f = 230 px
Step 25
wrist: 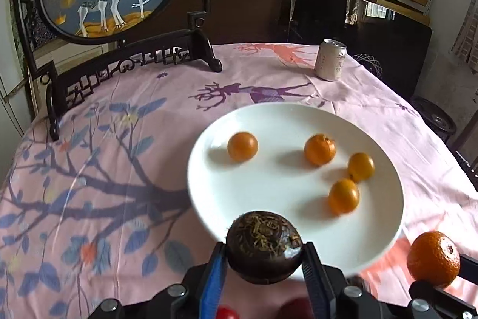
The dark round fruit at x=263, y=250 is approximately four centimetres in width.
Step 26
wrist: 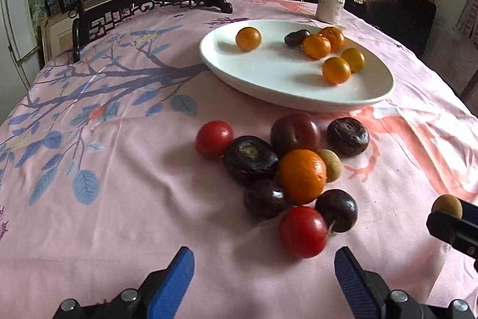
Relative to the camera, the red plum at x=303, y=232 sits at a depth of thirteen centimetres.
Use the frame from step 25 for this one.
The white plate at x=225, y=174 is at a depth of twenty-seven centimetres.
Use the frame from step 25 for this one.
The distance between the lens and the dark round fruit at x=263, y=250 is eleven centimetres.
